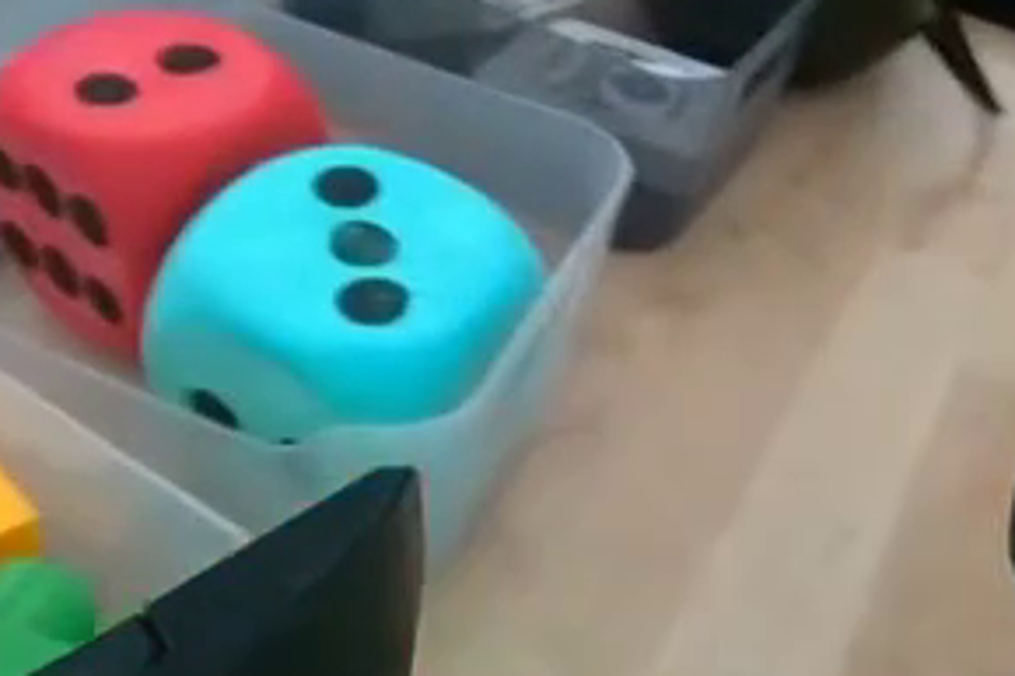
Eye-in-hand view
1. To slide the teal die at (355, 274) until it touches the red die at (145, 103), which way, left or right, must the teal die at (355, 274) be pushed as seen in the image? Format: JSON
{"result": "left"}
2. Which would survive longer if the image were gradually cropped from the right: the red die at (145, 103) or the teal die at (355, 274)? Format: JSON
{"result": "the red die"}
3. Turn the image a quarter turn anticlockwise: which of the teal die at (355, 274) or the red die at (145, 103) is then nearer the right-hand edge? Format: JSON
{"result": "the teal die"}
